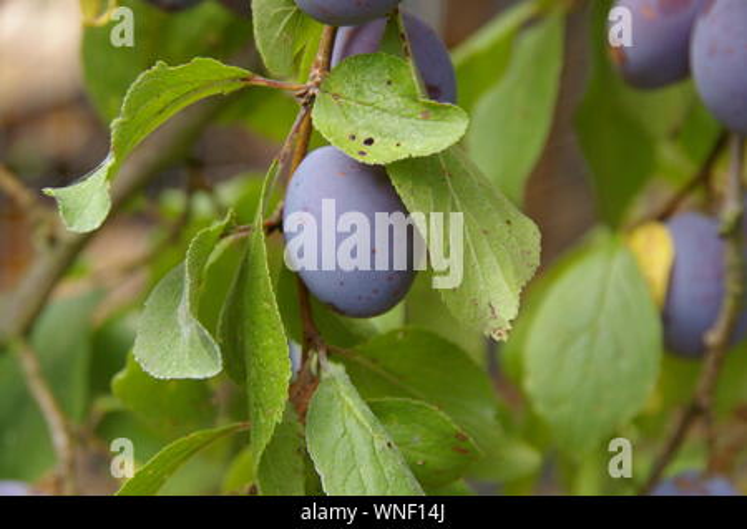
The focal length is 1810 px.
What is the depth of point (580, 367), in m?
0.626
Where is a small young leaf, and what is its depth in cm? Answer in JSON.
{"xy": [256, 334], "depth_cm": 42.9}
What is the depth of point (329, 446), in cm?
42.8
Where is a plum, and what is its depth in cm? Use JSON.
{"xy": [331, 237], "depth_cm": 43.5}
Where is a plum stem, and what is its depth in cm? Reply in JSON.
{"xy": [296, 160], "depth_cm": 45.0}
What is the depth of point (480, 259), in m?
0.432
